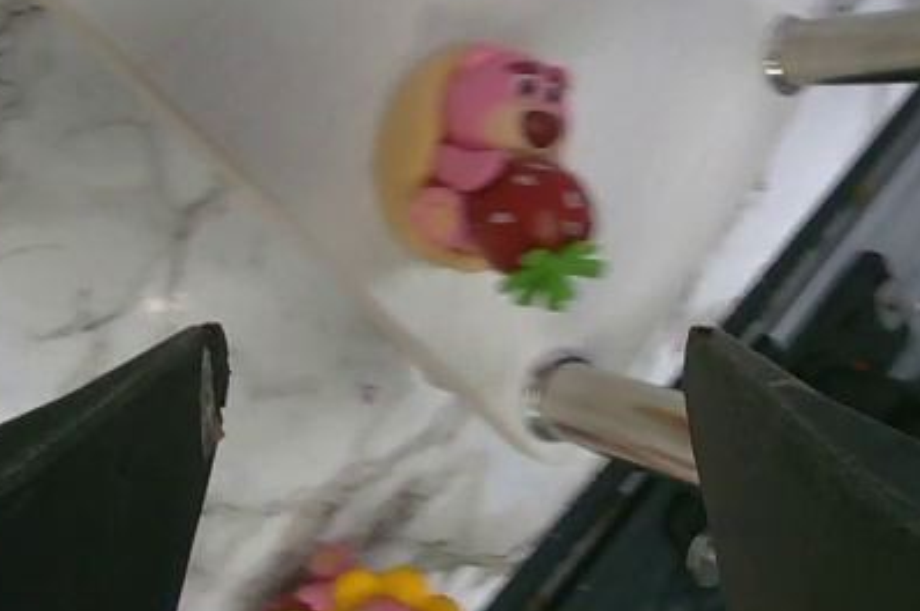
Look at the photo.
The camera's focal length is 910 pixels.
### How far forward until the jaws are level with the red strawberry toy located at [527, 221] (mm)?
Close to 59 mm.

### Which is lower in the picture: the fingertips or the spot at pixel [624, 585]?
The spot at pixel [624, 585] is lower in the picture.

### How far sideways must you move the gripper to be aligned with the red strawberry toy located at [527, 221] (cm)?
Just about 1.5 cm to the right.

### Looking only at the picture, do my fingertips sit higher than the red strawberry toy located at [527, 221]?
No.

